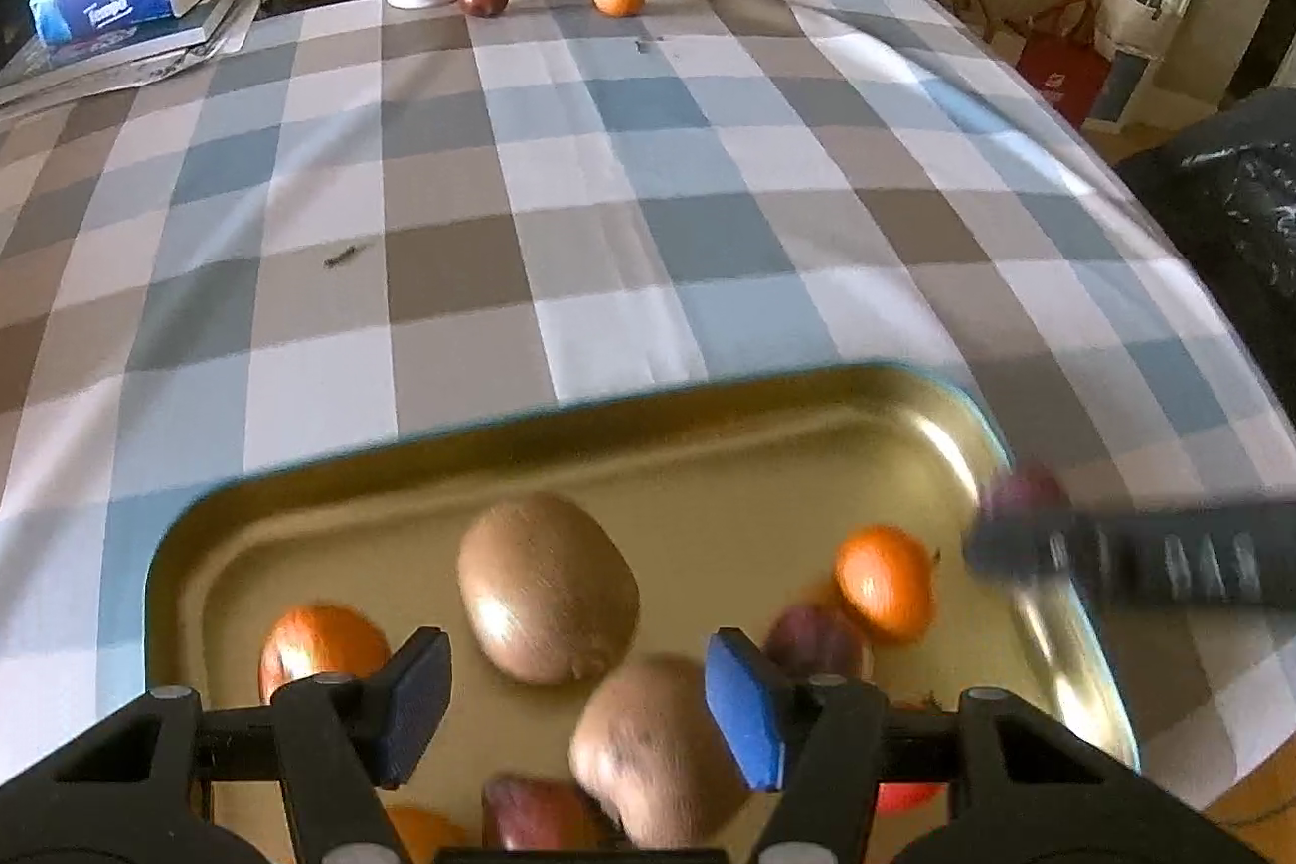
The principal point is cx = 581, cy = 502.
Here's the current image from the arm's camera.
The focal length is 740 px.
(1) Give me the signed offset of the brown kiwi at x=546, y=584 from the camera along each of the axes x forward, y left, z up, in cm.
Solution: (20.7, 1.1, -3.2)
